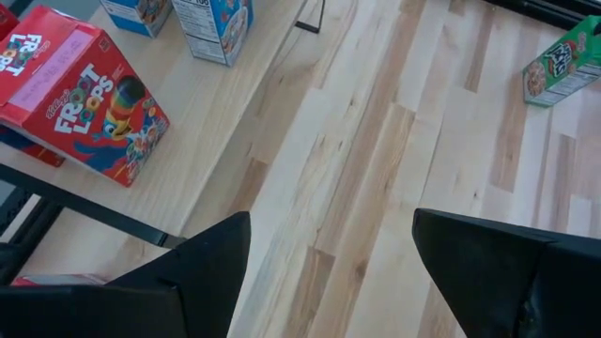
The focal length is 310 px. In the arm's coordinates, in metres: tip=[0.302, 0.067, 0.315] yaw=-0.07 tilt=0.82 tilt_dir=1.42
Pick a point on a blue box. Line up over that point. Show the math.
Blue box: at (138, 15)
Going straight down, the gripper lands at: (293, 298)
Gap right in the picture ~ -0.162 m
Gap up in the picture ~ 0.233 m
Picture right, in the arm's axes = (cos(yaw), sin(yaw)) = (cos(-0.07), sin(-0.07)) = (0.998, -0.070)
Picture up, in the arm's axes = (-sin(yaw), cos(yaw)) = (0.070, 0.998)
Move = gap right * picture right + gap up * picture up = -0.162 * (0.998, -0.070) + 0.233 * (0.070, 0.998) = (-0.145, 0.244) m
Goal = tip + move = (0.302, 0.067) + (-0.145, 0.244) = (0.157, 0.311) m
Length of the move = sqrt((-0.145)**2 + 0.244**2) = 0.284 m
Lined up already (within 0.02 m)? 0.284 >= 0.02, so no
